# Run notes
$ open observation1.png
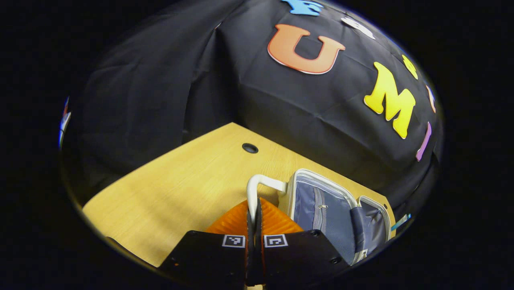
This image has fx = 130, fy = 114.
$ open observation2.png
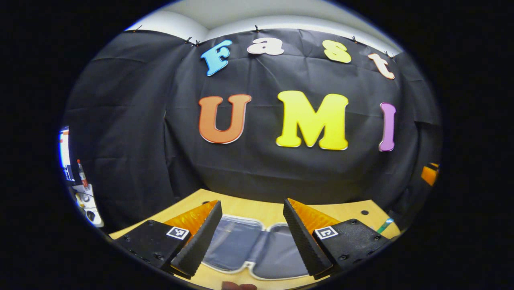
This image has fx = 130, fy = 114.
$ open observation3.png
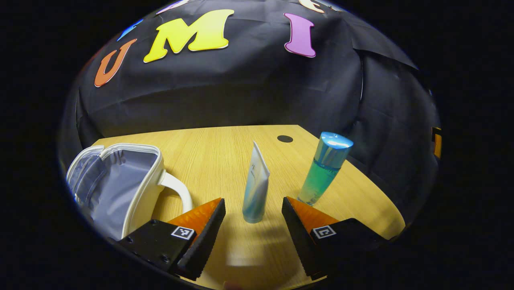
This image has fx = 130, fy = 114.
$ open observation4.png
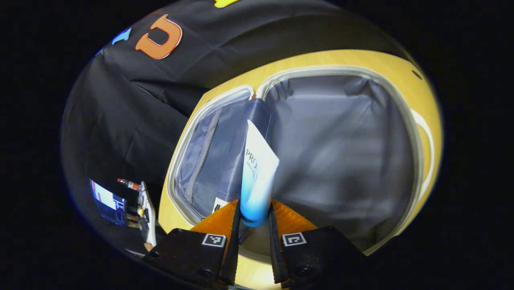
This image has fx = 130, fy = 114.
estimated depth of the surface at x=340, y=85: 15.1 centimeters
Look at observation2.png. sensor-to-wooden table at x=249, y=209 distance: 50.4 centimeters
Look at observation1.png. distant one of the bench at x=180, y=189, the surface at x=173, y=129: the surface at x=173, y=129
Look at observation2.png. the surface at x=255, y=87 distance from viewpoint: 56.3 centimeters
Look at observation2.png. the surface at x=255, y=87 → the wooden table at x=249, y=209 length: 64.7 centimeters
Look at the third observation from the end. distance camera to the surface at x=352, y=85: 43.6 centimeters
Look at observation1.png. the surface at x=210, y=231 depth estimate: 7.3 centimeters
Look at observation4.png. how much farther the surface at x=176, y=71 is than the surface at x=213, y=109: 11.5 centimeters
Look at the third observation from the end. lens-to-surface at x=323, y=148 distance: 50.7 centimeters
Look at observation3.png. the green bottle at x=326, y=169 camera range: 11.9 centimeters
